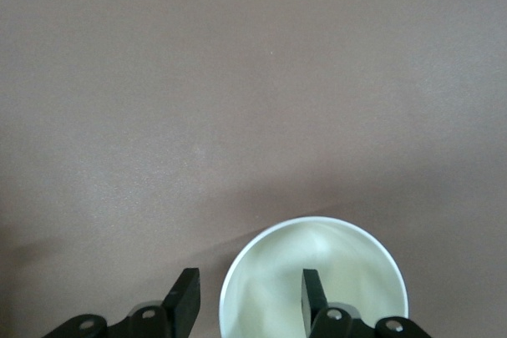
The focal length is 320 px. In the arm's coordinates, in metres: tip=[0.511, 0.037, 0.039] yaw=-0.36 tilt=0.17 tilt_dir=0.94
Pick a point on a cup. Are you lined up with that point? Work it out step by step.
Cup: pixel (343, 250)
Spot straight below the gripper: (250, 280)
Gap right in the picture ≈ 0.058 m
Gap up in the picture ≈ 0.017 m
Picture right, in the arm's axes = (cos(yaw), sin(yaw)) = (cos(-0.36), sin(-0.36)) = (0.936, -0.352)
Picture up, in the arm's axes = (-sin(yaw), cos(yaw)) = (0.352, 0.936)
Move = gap right × picture right + gap up × picture up = 0.058 × (0.936, -0.352) + 0.017 × (0.352, 0.936) = (0.060, -0.005) m
Goal = tip + move = (0.511, 0.037) + (0.060, -0.005) = (0.571, 0.032) m
Distance to move = √(0.060² + (-0.005)²) = 0.060 m
Lined up (within 0.02 m)? 0.060 ≥ 0.02, so no
